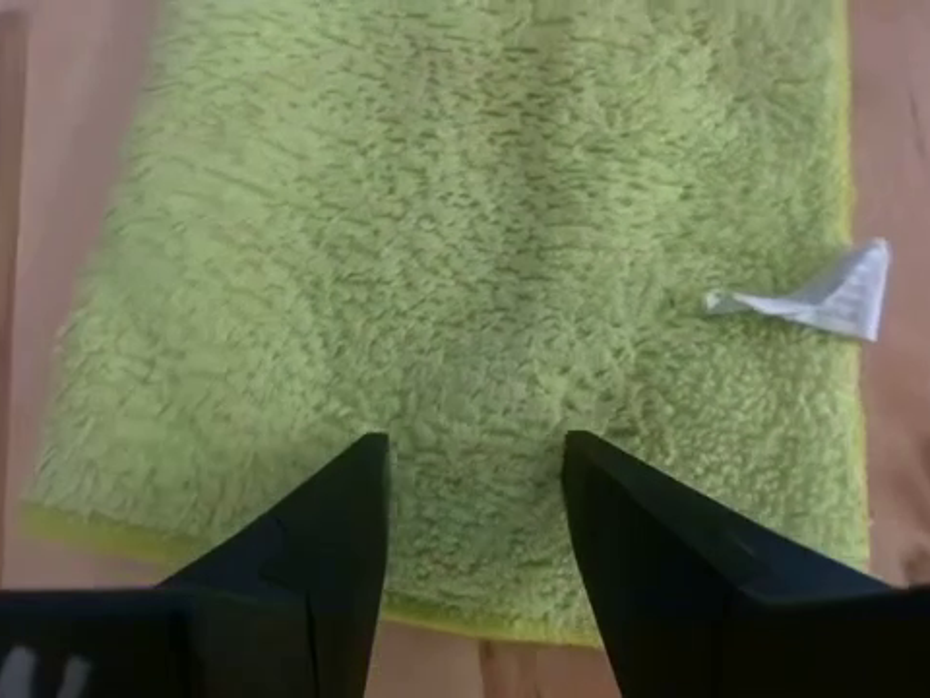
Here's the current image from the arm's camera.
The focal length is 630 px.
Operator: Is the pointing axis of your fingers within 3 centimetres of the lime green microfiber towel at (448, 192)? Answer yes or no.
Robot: No.
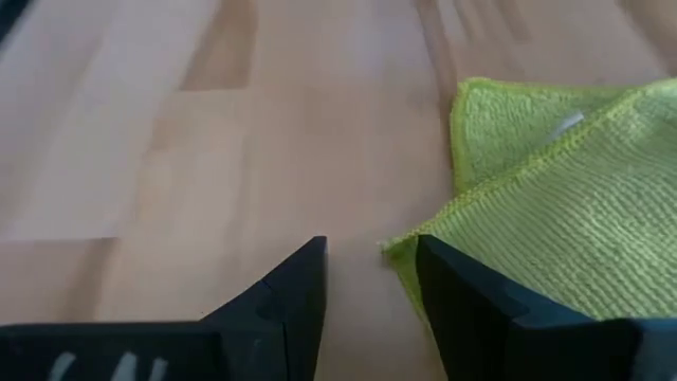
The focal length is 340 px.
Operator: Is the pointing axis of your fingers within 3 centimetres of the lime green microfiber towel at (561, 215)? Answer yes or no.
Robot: No.
